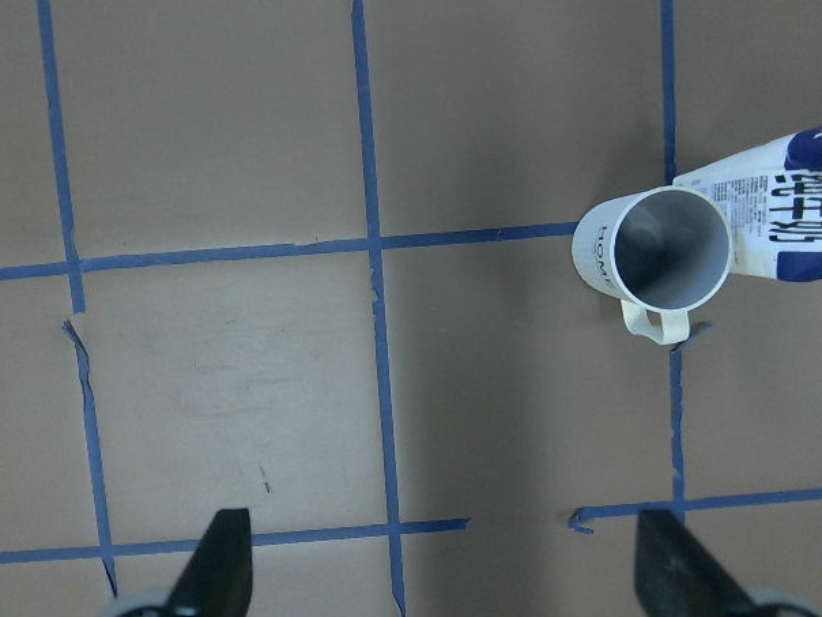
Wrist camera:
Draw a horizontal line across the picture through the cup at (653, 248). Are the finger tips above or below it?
below
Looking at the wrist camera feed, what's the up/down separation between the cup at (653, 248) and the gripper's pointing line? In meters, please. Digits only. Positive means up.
0.058
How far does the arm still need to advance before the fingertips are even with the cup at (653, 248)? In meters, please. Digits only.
0.351
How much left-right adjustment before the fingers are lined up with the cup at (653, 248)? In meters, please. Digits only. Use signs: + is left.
-0.194
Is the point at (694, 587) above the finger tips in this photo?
no
